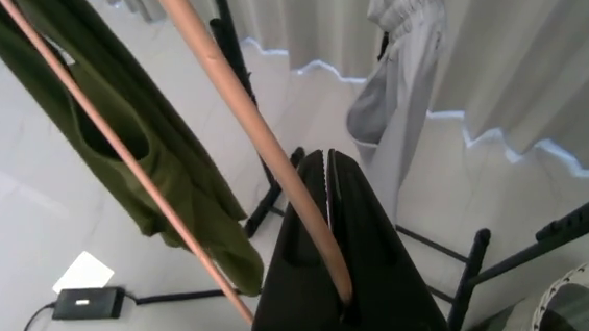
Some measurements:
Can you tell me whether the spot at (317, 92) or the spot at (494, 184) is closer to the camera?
spot at (494, 184)

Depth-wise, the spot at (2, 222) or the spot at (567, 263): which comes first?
spot at (567, 263)

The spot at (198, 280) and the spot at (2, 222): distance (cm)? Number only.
85

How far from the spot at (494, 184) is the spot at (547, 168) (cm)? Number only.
23

